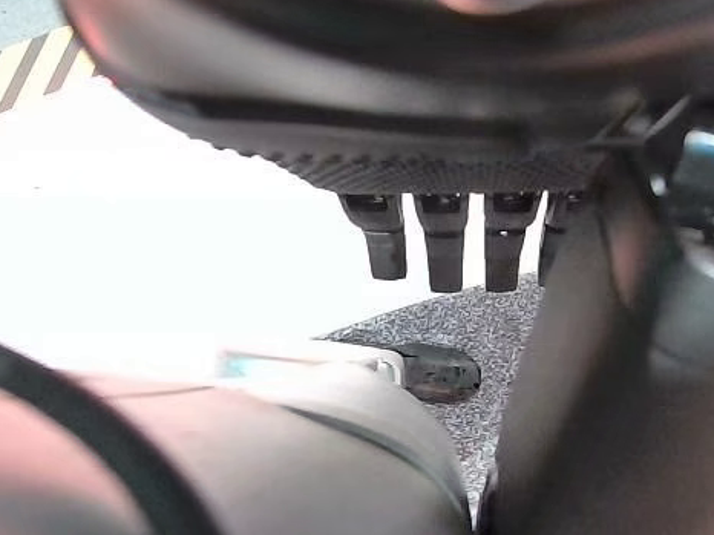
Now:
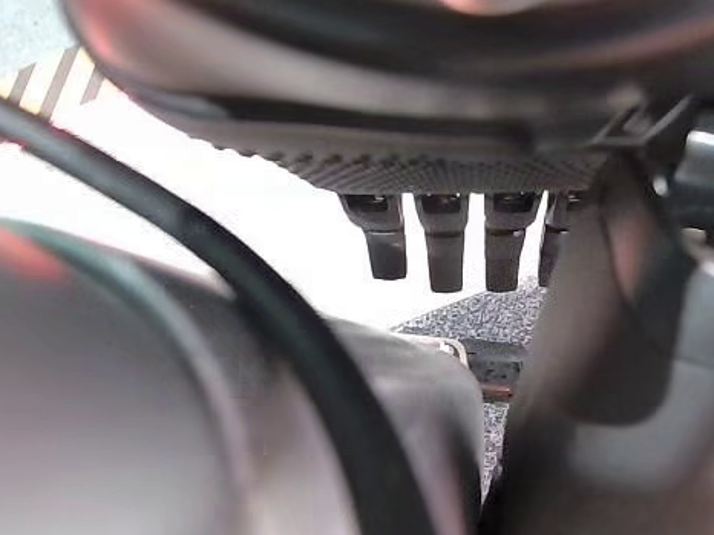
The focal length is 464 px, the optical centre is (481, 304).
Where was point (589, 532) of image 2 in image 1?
on the gripper
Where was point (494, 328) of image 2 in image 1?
[443, 337]
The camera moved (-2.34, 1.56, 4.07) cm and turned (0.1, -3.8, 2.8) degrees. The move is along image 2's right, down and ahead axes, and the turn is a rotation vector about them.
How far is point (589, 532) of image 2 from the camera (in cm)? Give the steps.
In image 1: it moves with the camera, so can't triangulate
Depth ≈ 7.9 cm
